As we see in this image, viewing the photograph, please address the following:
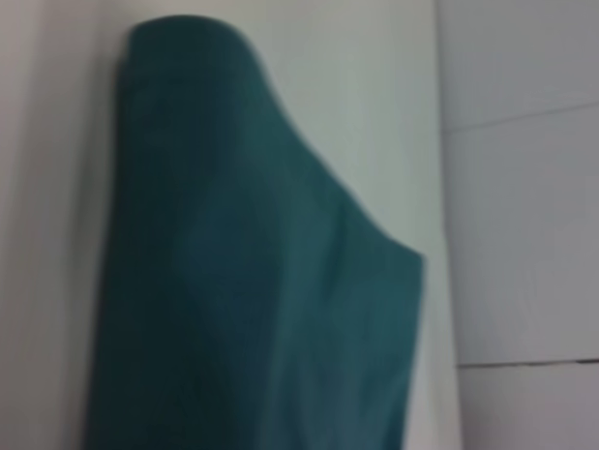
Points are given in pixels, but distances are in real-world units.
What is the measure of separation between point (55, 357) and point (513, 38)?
96.9 centimetres

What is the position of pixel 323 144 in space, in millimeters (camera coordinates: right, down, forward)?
(16, -53, 390)

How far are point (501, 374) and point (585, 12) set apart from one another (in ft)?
1.877

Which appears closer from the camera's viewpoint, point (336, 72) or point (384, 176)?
point (336, 72)

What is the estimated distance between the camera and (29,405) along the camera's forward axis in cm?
14.6

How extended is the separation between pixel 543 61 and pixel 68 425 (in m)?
0.944

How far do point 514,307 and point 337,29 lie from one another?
1.766ft

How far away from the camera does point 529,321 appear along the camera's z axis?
82.2 centimetres

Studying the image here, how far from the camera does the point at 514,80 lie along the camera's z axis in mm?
943

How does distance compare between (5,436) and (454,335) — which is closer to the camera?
(5,436)

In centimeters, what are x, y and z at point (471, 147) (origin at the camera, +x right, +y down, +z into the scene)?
(27.1, -12.2, 93.6)

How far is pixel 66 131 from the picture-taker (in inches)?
6.55

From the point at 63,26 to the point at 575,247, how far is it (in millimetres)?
801

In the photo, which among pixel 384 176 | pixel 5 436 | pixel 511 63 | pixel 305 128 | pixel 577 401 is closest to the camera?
pixel 5 436

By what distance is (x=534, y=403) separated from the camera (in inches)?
31.08

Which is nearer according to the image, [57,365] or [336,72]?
[57,365]

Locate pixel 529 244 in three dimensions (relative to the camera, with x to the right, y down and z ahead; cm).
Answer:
(32.9, 2.8, 85.4)

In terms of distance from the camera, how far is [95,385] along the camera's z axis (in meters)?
0.164

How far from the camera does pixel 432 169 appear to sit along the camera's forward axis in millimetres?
848

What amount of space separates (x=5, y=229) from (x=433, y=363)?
0.599 m

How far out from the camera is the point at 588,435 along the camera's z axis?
75.4cm

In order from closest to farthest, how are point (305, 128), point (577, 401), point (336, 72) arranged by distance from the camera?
point (305, 128), point (336, 72), point (577, 401)

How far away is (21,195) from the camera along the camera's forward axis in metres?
0.150
